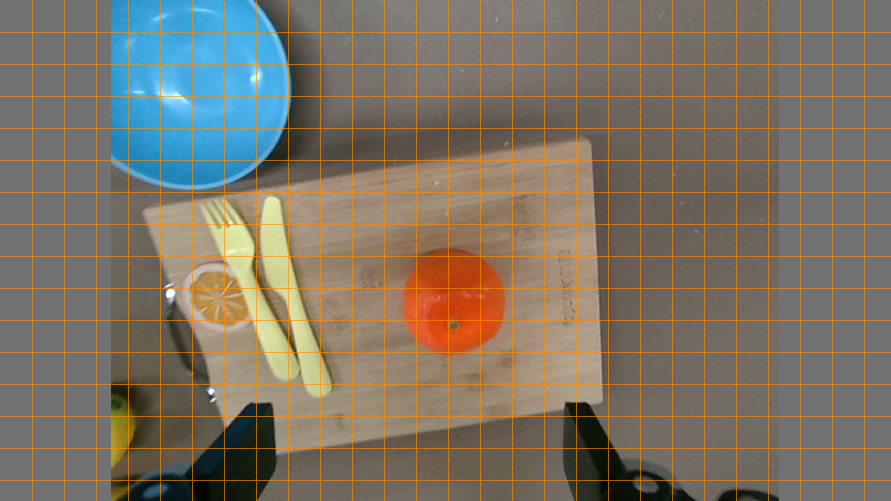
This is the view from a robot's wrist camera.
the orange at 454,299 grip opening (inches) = 2.8
